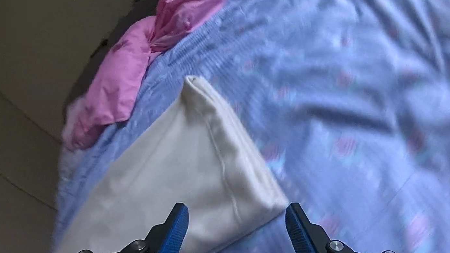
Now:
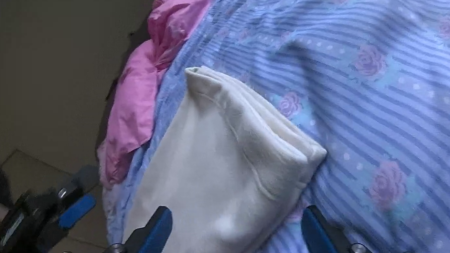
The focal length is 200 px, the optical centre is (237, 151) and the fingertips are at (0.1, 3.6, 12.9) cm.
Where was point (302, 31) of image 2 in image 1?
[300, 93]
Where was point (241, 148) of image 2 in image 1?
[223, 176]
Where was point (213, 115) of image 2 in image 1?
[201, 132]
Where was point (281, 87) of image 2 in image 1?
[266, 136]
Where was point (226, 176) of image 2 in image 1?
[204, 193]
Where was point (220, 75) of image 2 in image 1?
[216, 96]
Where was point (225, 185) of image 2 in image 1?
[201, 200]
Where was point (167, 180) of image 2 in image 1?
[142, 173]
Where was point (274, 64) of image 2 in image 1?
[266, 112]
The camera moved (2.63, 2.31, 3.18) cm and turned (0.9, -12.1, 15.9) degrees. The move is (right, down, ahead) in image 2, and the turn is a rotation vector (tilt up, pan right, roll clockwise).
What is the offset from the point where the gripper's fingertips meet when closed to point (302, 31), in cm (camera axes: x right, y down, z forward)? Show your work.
In image 1: (300, 93)
Lens distortion: too large to triangulate
Depth ≈ 12.8 cm
Right of the camera ≈ 5.0 cm
Down from the camera ≈ -9.3 cm
Offset = (right, down, depth) − fingertips = (5.0, -9.3, 12.8) − (0.1, 3.6, 12.9) = (4.9, -12.9, -0.1) cm
Between the fingers? no
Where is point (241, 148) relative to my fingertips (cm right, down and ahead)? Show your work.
In image 1: (223, 176)
Lens distortion: small
With the camera's turn undone = (223, 176) rotated by (-0.9, 12.1, -15.9) degrees = (273, 176)
Disparity in x = 273 − 241 = 32 px
Pixels from centre = 273 − 237 = 36 px
Depth = (focal length × move right − pixels from centre × move ahead) ÷ disparity = (200 × 2.63 − 36 × 3.18) ÷ 32 = (526 − 114.48) ÷ 32 = 411.52 ÷ 32 = 12.9 cm
Right of the camera = (x − centre x) × depth ÷ focal length = (241 − 237) × 12.9 ÷ 200 = 0.3 cm
Down from the camera = (y − centre y) × depth ÷ focal length = (148 − 151) × 12.9 ÷ 200 = -0.2 cm
Offset = (right, down, depth) − fingertips = (0.3, -0.2, 12.9) − (0.1, 3.6, 12.9) = (0.2, -3.8, 0.0) cm
Between the fingers? no
